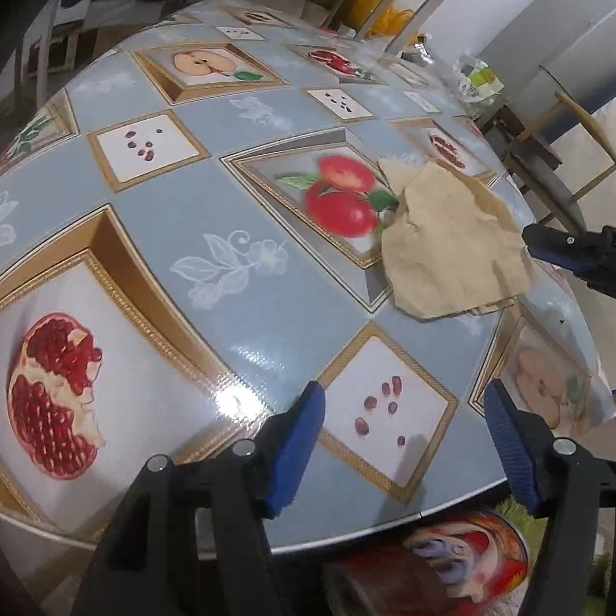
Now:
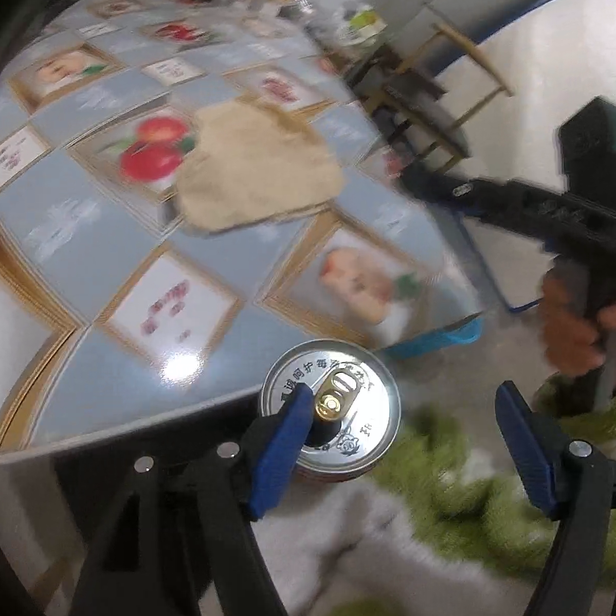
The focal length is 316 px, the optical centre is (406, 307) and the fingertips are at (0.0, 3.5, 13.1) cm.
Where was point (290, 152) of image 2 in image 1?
[488, 236]
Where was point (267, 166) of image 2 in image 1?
[470, 249]
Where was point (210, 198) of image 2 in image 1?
[422, 280]
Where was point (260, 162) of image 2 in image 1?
[464, 243]
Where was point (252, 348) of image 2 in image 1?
[466, 458]
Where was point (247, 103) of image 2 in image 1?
[445, 171]
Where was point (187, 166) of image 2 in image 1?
[396, 236]
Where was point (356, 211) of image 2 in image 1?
[536, 306]
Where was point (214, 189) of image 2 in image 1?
[426, 270]
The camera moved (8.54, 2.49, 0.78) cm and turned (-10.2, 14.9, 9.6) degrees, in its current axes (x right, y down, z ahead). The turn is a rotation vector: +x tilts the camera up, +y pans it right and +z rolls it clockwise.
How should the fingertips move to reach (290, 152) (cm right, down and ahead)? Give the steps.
Same point in image 1: (488, 236)
Lens distortion: too large to triangulate
Estimated depth: about 23.0 cm
Right of the camera: about -9.8 cm
Down from the camera: about -13.0 cm
From the fingertips = (right, down, depth) - fingertips = (-9.8, -13.0, 23.0) - (0.0, 3.5, 13.1) = (-9.8, -16.5, 9.9) cm
Would closing now pinch that exact spot? no
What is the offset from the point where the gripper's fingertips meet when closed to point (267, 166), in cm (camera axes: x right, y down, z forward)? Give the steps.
Same point in image 1: (470, 249)
Lens distortion: too large to triangulate
Estimated depth: about 21.0 cm
Right of the camera: about -10.8 cm
Down from the camera: about -11.0 cm
From the fingertips = (right, down, depth) - fingertips = (-10.8, -11.0, 21.0) - (0.0, 3.5, 13.1) = (-10.8, -14.5, 7.9) cm
Would closing now pinch that exact spot? no
